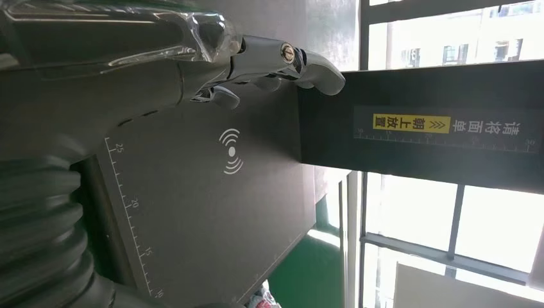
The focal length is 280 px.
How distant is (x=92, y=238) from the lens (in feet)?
0.624

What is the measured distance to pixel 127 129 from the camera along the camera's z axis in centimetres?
18.7

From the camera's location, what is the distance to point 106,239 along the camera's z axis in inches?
7.48

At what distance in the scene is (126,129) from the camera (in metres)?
0.187

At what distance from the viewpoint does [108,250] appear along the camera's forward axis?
0.632 feet

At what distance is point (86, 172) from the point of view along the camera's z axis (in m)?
0.174
